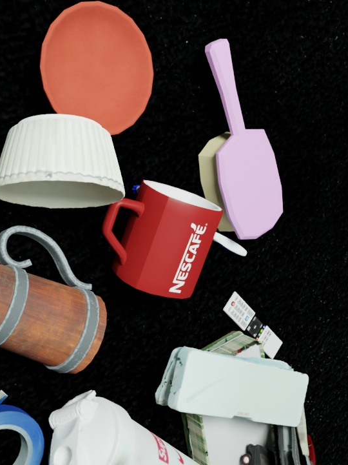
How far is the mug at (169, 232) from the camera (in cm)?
59.8
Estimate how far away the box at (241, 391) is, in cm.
67.0
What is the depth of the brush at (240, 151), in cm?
67.9
